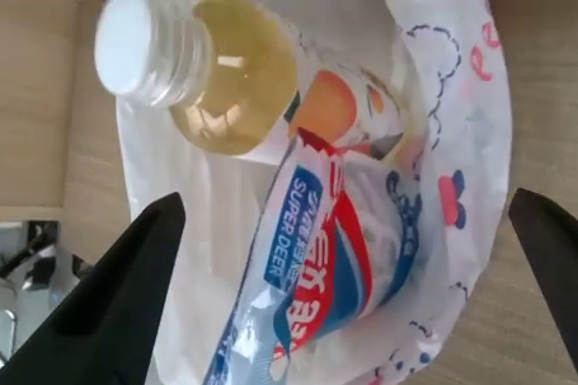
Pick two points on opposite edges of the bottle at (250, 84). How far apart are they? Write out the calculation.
True size ≈ 6.3 cm
Edges: (210, 152), (287, 23)
Apparent size = √((287 − 210)² + (152 − 23)²) = 150 px
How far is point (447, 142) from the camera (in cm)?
22.4
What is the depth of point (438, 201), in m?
0.230
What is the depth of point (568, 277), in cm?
9.5
